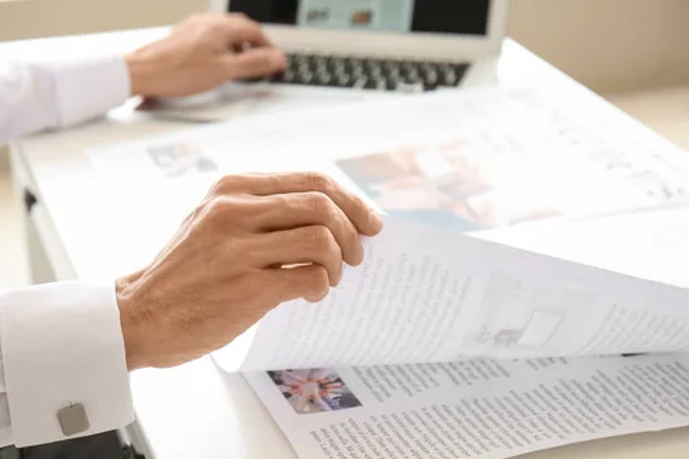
> The shirt cuff at <63, 359> — depth? (in millimeters)
981
> How far is point <460, 308> located from the shirt cuff at <63, 359>? (in millimeters)
259
> Let me know the depth of point <167, 439>. (in millimeters)
990
